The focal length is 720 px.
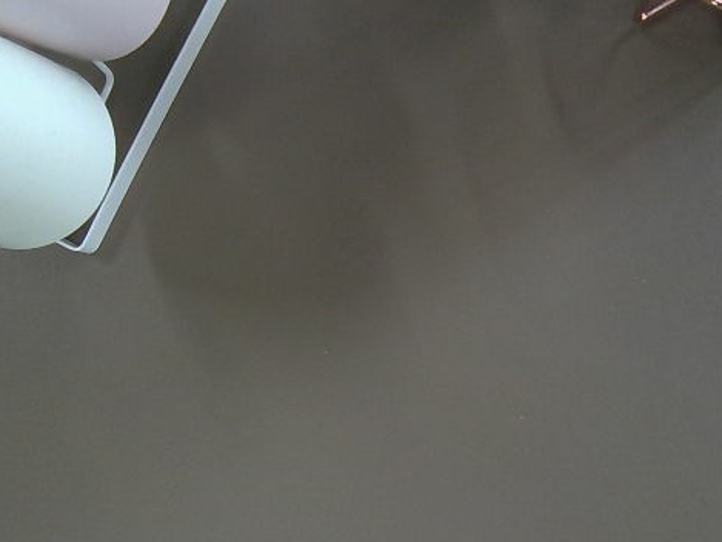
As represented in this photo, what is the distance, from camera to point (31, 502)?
36.1cm

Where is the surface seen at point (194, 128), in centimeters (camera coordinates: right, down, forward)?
(-8.3, -7.2, 36.7)

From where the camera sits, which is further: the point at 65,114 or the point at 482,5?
the point at 482,5

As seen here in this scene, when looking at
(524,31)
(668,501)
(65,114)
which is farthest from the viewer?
(524,31)

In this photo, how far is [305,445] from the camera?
0.348 m

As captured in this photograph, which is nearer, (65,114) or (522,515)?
(65,114)

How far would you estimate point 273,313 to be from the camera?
1.165 ft

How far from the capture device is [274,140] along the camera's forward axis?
1.187 feet

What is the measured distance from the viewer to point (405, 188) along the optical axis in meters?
0.352

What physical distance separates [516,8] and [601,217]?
0.363 ft

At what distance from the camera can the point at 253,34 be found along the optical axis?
0.367 m

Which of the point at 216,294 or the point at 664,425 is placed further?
the point at 216,294

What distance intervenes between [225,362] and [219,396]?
1.7cm

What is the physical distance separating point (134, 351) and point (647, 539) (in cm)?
26.4

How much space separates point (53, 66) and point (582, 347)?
25.2 centimetres

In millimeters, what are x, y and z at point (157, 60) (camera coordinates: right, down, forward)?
(-102, -106, 370)

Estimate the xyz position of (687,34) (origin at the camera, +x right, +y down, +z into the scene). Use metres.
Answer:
(0.156, -0.113, 0.342)

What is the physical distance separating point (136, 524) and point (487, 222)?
0.228 m

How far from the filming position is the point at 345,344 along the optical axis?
35.0 centimetres

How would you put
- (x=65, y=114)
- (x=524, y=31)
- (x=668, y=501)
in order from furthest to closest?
1. (x=524, y=31)
2. (x=668, y=501)
3. (x=65, y=114)

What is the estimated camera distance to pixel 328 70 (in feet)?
1.186

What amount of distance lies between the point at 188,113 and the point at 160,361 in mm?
125

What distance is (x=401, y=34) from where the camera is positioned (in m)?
0.358
